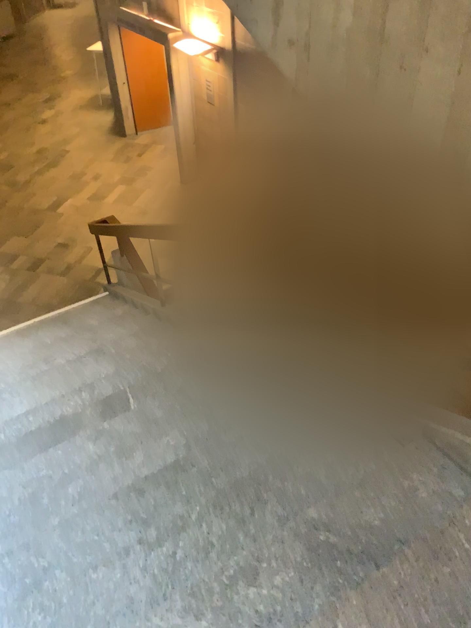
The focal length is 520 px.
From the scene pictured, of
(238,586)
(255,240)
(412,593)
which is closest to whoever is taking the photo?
(412,593)

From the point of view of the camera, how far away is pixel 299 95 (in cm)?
220

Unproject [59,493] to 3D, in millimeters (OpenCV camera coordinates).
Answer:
(-807, 854, 2391)

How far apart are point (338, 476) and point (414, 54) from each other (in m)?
1.50

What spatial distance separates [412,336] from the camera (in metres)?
1.96

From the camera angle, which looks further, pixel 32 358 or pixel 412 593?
pixel 32 358

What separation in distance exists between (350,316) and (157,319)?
8.40 ft

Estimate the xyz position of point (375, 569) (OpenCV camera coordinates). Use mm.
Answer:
(425, 790, 1569)

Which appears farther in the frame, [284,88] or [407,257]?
[284,88]

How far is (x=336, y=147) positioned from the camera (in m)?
2.13

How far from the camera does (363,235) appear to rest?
1.91m

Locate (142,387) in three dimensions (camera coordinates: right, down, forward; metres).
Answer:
(-0.58, 0.51, 3.29)

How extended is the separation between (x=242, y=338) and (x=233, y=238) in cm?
104

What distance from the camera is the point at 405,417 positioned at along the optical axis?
2076 millimetres

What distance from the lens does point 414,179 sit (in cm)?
182

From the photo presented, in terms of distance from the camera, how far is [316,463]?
210 cm

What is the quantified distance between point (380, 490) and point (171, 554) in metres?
0.77

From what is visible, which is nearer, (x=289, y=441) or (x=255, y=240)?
(x=289, y=441)

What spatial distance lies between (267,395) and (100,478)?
3.06 ft

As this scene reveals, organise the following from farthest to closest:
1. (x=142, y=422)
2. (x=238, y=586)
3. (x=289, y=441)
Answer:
1. (x=142, y=422)
2. (x=289, y=441)
3. (x=238, y=586)

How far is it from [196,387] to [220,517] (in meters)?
1.18

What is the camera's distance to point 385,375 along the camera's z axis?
2.25 metres

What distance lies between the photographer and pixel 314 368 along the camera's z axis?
264 cm
